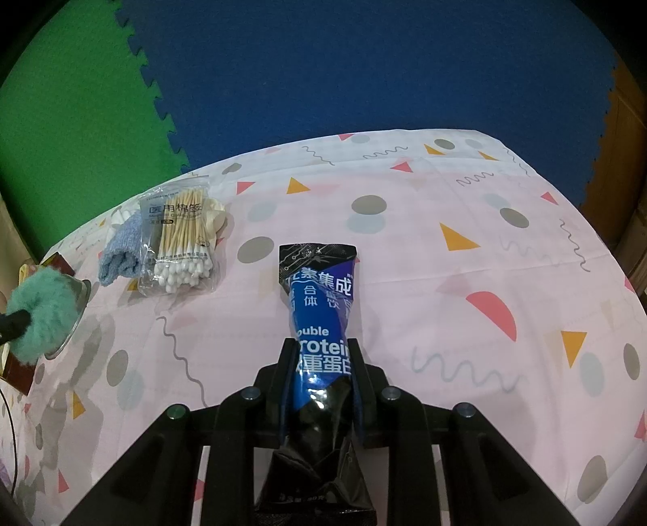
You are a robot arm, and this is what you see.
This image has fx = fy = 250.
Between the spot at (284,331) and the spot at (363,370), what's the distance?
a. 0.065 m b. 0.017 m c. 0.009 m d. 0.033 m
a. 0.065 m
Ranking the spot at (398,152) and the spot at (363,370) by distance from the camera, which comes out farther?
a. the spot at (398,152) b. the spot at (363,370)
a. the spot at (398,152)
Give me the difference in range between the spot at (286,182) and the spot at (293,374), the first being farther.
a. 0.090 m b. 0.172 m
b. 0.172 m
What distance separates the spot at (286,182) from the spot at (494,173)?
a. 0.254 m b. 0.152 m
a. 0.254 m
0.07 m — is the spot at (284,331) closer than that to the camera?
a. Yes b. No
b. No
camera to the spot at (405,370) distance pls
a. 0.225 m b. 0.114 m
b. 0.114 m
